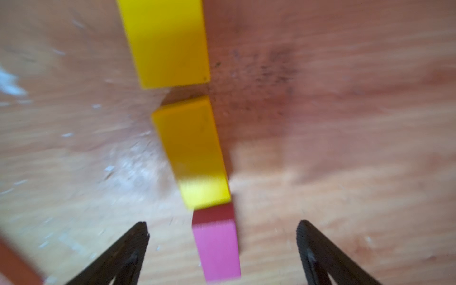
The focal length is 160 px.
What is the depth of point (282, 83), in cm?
9.0
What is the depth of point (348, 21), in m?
0.081
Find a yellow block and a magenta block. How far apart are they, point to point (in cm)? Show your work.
Yellow block: at (163, 25), depth ≈ 6.5 cm
Magenta block: at (212, 223), depth ≈ 10.0 cm
Offset in the image plane ≈ 9.4 cm
Depth offset = 10.0 - 6.5 = 3.5 cm
Total distance = sqrt(offset in the image plane^2 + depth offset^2) = sqrt(9.4^2 + 3.5^2) = 10.0 cm
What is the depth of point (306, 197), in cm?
12.2
